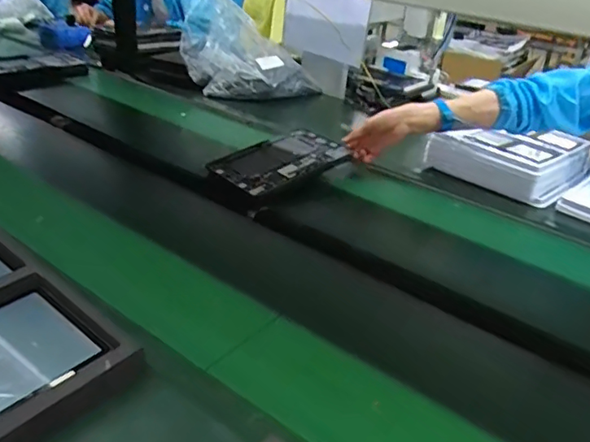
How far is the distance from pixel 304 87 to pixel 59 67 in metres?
0.65

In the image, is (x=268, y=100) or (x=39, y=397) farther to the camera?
(x=268, y=100)

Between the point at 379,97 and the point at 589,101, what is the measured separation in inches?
23.67

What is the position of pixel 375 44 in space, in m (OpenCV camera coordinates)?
(0.257, -0.565, 1.719)

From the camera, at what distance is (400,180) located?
114.1 centimetres

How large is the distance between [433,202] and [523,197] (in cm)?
20.1

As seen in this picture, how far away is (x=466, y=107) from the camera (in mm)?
1040

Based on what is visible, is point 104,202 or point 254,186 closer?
point 254,186

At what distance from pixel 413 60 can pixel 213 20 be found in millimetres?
614

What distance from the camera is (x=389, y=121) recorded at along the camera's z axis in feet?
3.38

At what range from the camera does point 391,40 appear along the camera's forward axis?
1.64m

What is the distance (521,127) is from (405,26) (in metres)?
0.71

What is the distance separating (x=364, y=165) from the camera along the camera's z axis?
108.7 cm

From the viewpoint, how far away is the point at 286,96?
1.47 m

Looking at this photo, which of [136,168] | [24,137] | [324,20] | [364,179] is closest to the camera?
[364,179]

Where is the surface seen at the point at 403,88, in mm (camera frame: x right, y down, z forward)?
(308, -376, 1530)

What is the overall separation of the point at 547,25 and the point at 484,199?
0.36m

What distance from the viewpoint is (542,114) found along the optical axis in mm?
1025

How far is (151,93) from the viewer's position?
4.125 feet

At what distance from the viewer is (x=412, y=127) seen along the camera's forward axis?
1.04 m

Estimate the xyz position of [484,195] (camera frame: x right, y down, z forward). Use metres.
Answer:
(0.393, -0.053, 1.110)

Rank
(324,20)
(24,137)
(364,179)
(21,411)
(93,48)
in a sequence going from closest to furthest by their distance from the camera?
(21,411) < (364,179) < (24,137) < (324,20) < (93,48)

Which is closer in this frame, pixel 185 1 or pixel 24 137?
pixel 24 137
